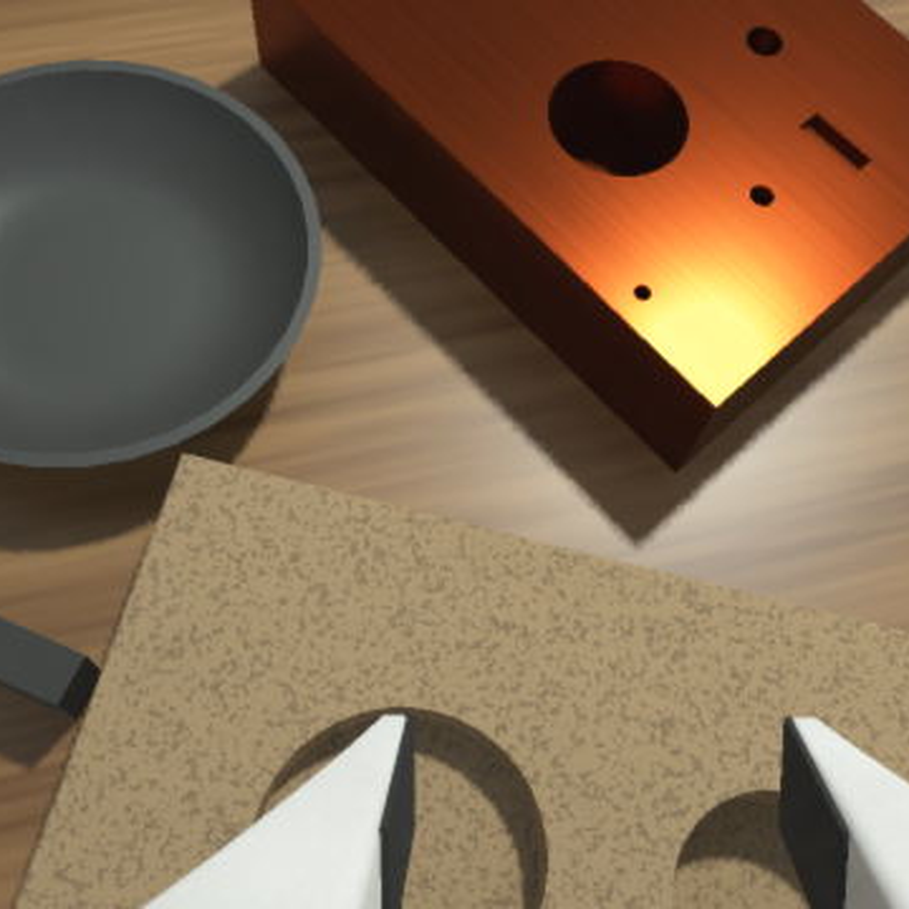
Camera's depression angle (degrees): 67°
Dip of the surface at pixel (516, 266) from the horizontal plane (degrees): 90°
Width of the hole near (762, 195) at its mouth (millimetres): 6mm
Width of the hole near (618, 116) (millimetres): 33mm
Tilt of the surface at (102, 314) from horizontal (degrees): 0°
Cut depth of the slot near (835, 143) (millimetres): 4mm
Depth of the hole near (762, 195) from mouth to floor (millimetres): 5mm
